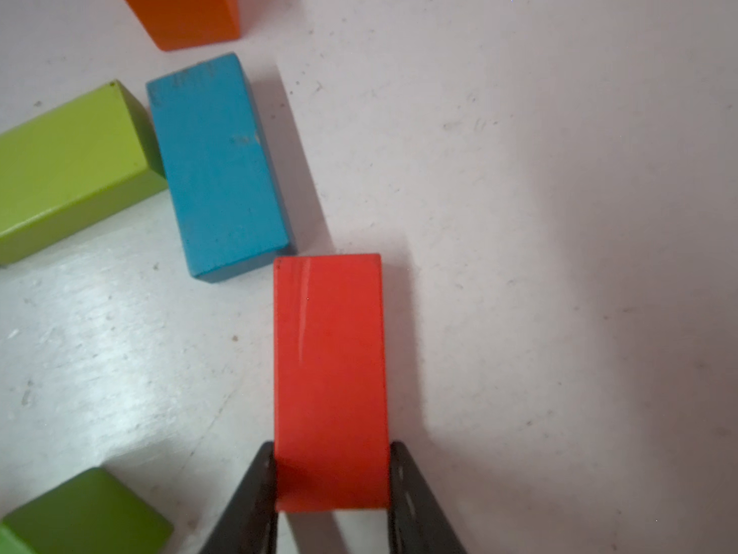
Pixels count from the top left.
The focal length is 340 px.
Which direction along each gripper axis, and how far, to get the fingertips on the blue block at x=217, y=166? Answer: left 36mm, up 69mm and forward 36mm
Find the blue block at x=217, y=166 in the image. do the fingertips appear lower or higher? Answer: lower
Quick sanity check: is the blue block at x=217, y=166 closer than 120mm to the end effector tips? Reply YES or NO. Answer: YES
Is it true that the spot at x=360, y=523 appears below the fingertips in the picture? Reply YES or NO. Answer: YES
